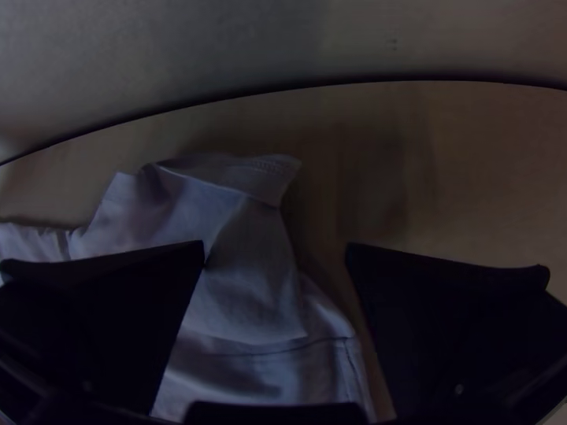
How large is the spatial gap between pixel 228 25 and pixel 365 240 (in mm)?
128

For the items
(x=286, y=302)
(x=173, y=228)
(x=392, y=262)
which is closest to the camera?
(x=392, y=262)

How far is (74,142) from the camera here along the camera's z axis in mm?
195

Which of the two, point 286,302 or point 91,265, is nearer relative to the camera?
point 91,265

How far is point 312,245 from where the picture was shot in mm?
134

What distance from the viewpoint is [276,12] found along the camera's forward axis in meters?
0.103

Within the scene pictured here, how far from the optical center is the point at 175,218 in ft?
0.400

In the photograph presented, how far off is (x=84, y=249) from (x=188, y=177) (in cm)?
10.7

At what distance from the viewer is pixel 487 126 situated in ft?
0.376

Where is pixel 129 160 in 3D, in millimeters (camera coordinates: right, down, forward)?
(-111, -35, 170)

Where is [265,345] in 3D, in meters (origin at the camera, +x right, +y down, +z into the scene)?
(-0.008, 0.068, 0.126)

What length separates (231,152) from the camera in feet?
0.491

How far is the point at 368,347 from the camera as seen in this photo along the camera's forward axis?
0.399 feet

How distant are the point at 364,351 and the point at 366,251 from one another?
0.066 metres

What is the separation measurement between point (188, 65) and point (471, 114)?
6.75 inches

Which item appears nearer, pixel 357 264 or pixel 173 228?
pixel 357 264

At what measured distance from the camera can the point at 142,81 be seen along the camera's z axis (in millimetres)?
153

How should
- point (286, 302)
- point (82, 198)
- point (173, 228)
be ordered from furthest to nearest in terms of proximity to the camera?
1. point (82, 198)
2. point (173, 228)
3. point (286, 302)

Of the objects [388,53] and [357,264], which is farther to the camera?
[388,53]

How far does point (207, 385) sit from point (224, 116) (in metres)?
0.161

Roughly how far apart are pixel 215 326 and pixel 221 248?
3.3 centimetres

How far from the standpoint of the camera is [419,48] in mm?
118

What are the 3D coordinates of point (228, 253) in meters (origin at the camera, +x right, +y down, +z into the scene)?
(-0.021, 0.016, 0.101)
